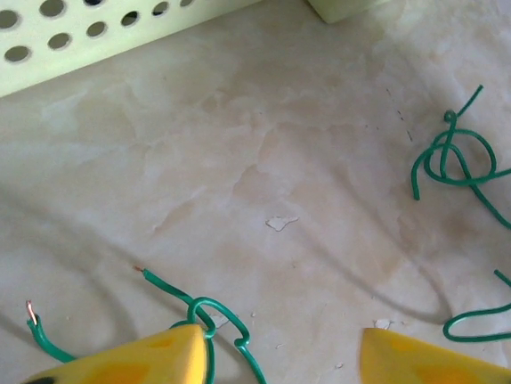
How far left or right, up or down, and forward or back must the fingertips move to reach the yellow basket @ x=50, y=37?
left by 3.2 inches; up by 3.0 inches; forward by 2.6 inches

